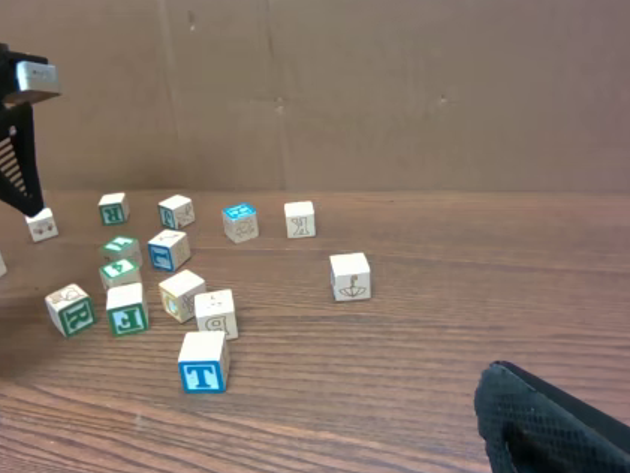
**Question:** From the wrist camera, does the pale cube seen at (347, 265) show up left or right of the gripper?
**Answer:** That's right.

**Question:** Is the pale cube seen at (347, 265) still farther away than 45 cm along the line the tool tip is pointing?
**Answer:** no

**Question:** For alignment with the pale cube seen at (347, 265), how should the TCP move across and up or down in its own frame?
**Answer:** You'd move 8.4 cm to the right and 14.5 cm down.

